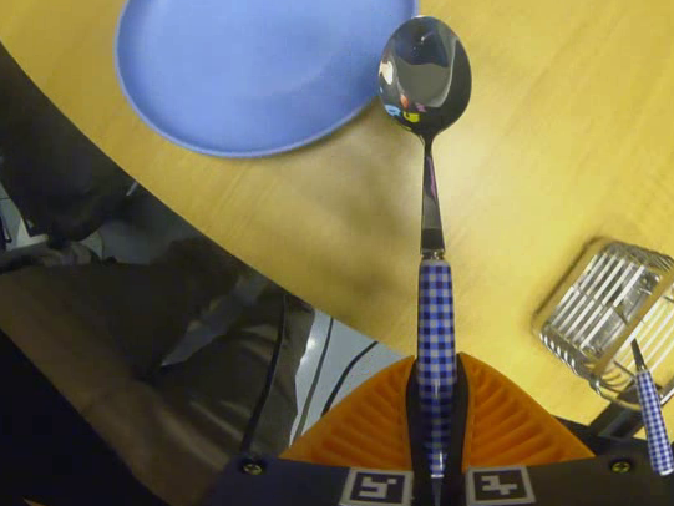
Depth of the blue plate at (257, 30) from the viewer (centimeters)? ~23.5 cm
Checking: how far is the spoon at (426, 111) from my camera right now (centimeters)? ~14.7 cm
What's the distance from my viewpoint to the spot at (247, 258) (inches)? ~11.2 in
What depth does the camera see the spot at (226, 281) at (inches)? ~32.9 in
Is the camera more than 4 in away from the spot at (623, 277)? yes
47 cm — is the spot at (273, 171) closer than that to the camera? yes
